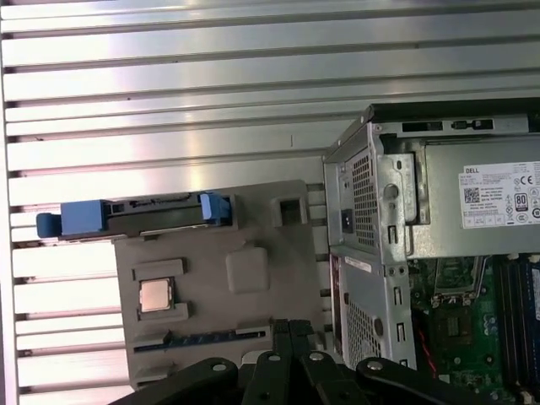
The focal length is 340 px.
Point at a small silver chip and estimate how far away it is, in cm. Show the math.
Pixel: (156, 291)
Opposite edges: (140, 297), (171, 293)
Apparent size = sqrt((171 - 140)**2 + (297 - 293)**2) = 31 px
Real size ~ 3.4 cm
Depth = focal length * real size / apparent size = 340 * 3.4 / 31 = 37.3 cm
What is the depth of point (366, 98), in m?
0.388
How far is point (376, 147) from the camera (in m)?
0.212
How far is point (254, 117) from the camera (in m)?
0.383
